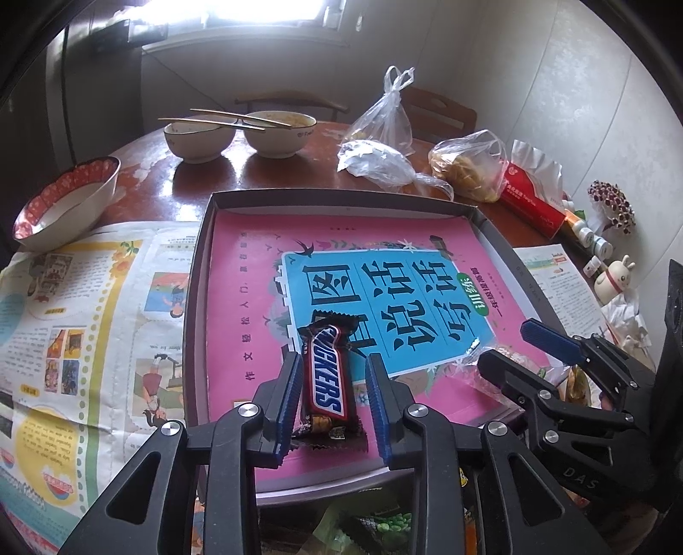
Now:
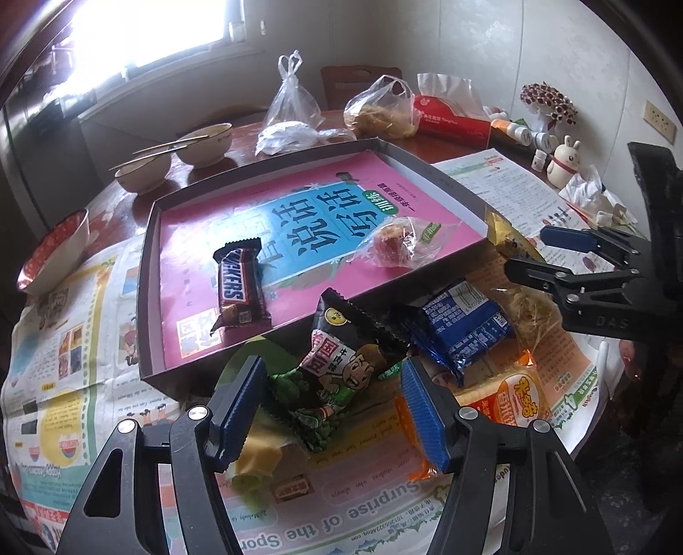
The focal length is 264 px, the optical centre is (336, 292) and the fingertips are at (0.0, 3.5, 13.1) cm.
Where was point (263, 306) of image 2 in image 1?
[360, 423]
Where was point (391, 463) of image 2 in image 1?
out of view
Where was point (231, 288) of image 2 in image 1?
[325, 392]
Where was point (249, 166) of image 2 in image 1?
[340, 192]
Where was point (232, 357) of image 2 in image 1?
[329, 507]
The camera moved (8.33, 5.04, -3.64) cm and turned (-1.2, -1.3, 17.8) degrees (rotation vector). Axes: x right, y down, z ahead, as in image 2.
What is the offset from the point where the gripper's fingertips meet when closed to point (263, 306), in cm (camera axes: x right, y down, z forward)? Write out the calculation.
In image 1: (360, 423)
Lens distortion: small
Without the rotation = (360, 423) rotated by (1.2, 1.3, -17.8) degrees = (404, 402)
Parallax in x = 404 − 263 = 141 px
Pixels from centre = 404 − 336 = 68 px
Depth = (focal length × move right − pixels from centre × move ahead) / parallax = (264 × 8.33 − 68 × (-3.64)) / 141 = (2199.12 − (-247.52)) / 141 = 2446.64 / 141 = 17.4 cm
Right of the camera = (x − centre x) × depth / focal length = (263 − 336) × 17.4 / 264 = -4.8 cm
Down from the camera = (y − centre y) × depth / focal length = (306 − 292) × 17.4 / 264 = 0.9 cm
Offset = (right, down, depth) − fingertips = (-4.8, 0.9, 17.4) − (0.0, 3.5, 13.1) = (-4.8, -2.6, 4.3) cm
Would closing now pinch that exact spot? no
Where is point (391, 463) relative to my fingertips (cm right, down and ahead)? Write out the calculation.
In image 1: out of view, so can't triangulate
Estimated depth ≈ 12.1 cm
Right of the camera ≈ 3.0 cm
Down from the camera ≈ 9.4 cm
Offset = (right, down, depth) − fingertips = (3.0, 9.4, 12.1) − (0.0, 3.5, 13.1) = (3.0, 5.9, -1.0) cm
Would closing now pinch that exact spot? no
